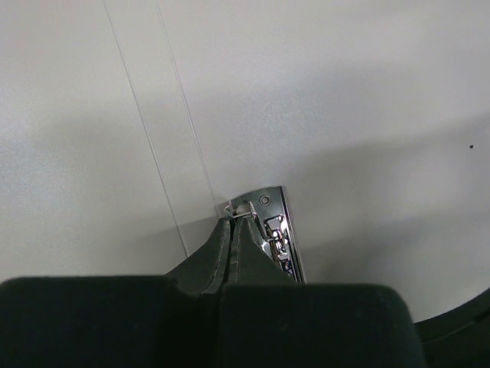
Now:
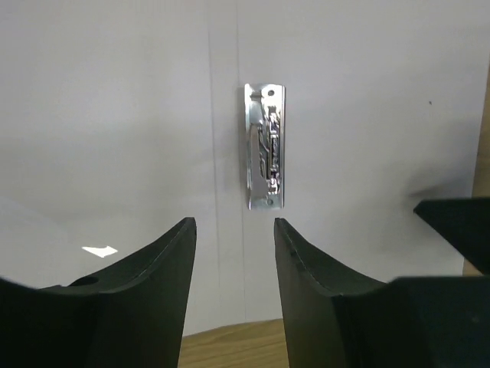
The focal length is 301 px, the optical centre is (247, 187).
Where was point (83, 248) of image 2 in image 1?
out of view
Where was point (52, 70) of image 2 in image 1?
out of view
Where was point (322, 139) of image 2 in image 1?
hidden
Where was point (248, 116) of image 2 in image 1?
hidden
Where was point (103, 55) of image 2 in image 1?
out of view
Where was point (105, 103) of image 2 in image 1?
out of view
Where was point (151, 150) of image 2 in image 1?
out of view
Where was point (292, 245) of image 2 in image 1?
on the gripper
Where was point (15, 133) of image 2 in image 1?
out of view
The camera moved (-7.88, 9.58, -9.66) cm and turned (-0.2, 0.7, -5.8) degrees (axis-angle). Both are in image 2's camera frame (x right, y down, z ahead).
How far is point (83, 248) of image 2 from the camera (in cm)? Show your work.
In image 1: out of view, so can't triangulate
Depth by eye ≈ 22.6 cm
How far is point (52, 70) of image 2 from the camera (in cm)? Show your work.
In image 1: out of view, so can't triangulate
Depth by eye ≈ 20.0 cm
